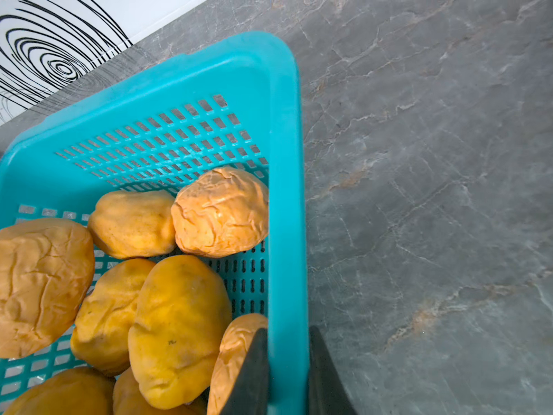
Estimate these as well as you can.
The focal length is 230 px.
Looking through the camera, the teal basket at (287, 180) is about 84 millimetres away.
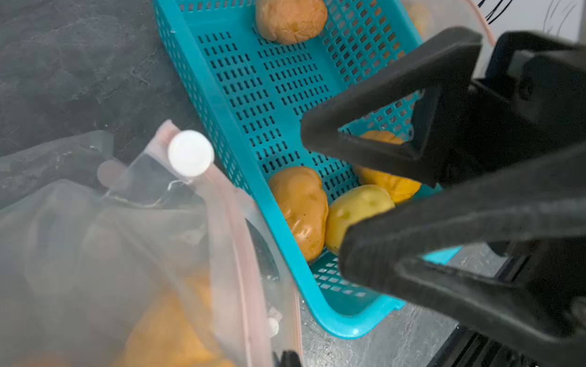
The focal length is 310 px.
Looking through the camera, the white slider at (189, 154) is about 116 millimetres away.
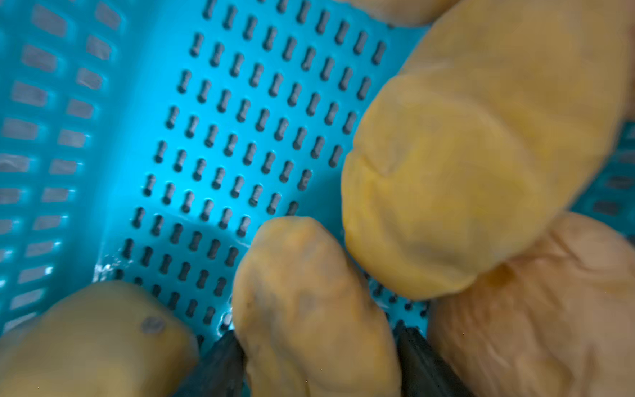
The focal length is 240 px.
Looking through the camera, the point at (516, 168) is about 49 millimetres away.
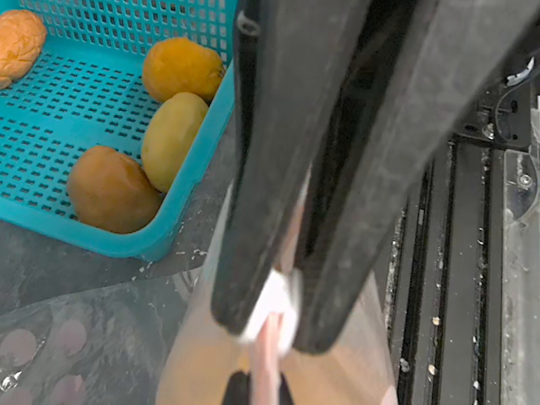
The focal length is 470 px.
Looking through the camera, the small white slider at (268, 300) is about 87 millimetres away.
